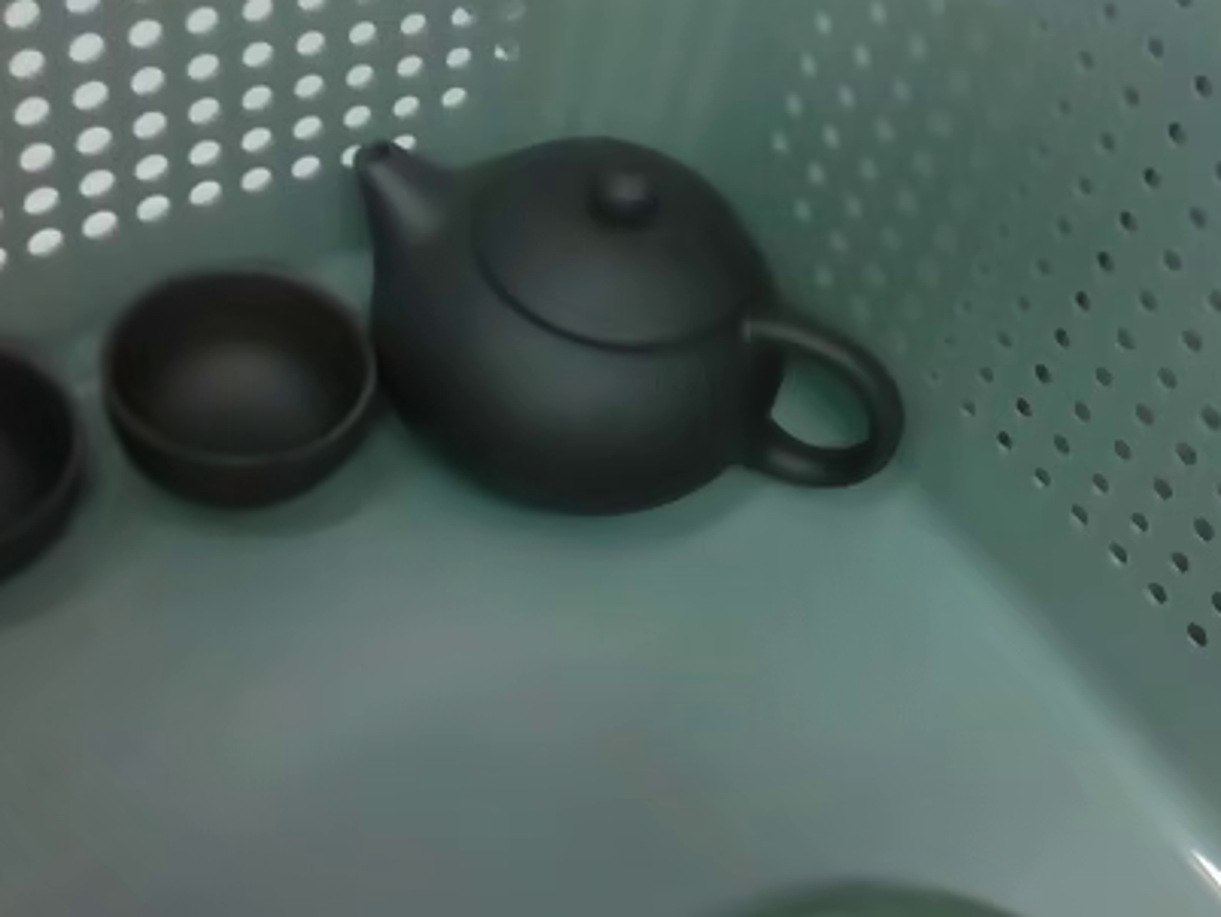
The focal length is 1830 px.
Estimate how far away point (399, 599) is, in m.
0.34
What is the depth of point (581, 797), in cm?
32.2
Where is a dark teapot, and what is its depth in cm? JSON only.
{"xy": [584, 332], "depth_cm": 33.3}
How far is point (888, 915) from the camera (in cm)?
32.0
